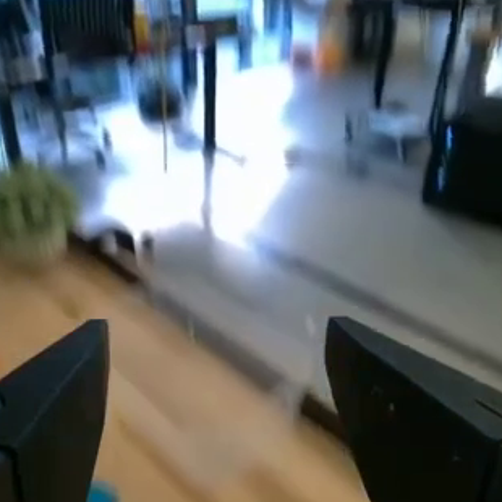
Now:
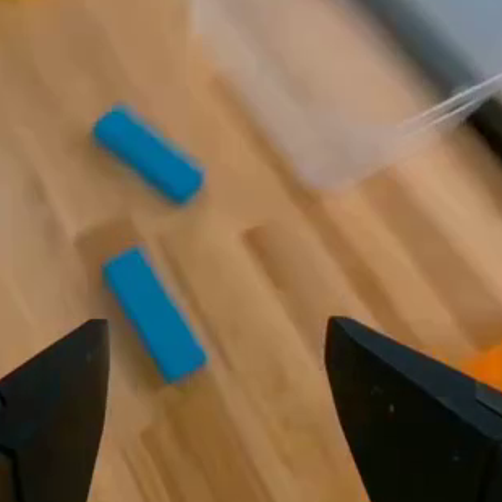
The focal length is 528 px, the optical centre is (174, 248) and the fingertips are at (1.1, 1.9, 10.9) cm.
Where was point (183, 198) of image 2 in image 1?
out of view
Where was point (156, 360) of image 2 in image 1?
out of view
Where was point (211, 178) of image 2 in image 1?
[123, 498]
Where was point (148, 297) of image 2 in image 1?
out of view
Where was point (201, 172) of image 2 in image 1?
[116, 495]
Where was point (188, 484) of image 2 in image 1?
out of view
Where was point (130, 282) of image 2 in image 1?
out of view
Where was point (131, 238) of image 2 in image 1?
out of view
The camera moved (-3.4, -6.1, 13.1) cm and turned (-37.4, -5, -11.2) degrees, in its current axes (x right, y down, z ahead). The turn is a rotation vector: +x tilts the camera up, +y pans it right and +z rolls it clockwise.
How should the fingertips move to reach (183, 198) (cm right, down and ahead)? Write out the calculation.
Match in image 1: out of view, so can't triangulate
Depth ≈ 32.5 cm
Right of the camera = (x − centre x) × depth ÷ focal length = (183 − 174) × 32.5 ÷ 528 = 0.6 cm
Down from the camera = (y − centre y) × depth ÷ focal length = (198 − 248) × 32.5 ÷ 528 = -3.1 cm
From the fingertips = (right, down, depth) − fingertips = (0.6, -3.1, 32.5) − (1.1, 1.9, 10.9) = (-0.5, -5.0, 21.6) cm
Between the fingers? no
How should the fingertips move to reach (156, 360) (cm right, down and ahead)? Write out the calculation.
Match in image 1: out of view, so can't triangulate
Depth ≈ 28.3 cm
Right of the camera = (x − centre x) × depth ÷ focal length = (156 − 174) × 28.3 ÷ 528 = -1.0 cm
Down from the camera = (y − centre y) × depth ÷ focal length = (360 − 248) × 28.3 ÷ 528 = 6.0 cm
From the fingertips = (right, down, depth) − fingertips = (-1.0, 6.0, 28.3) − (1.1, 1.9, 10.9) = (-2.1, 4.1, 17.4) cm
Between the fingers? no
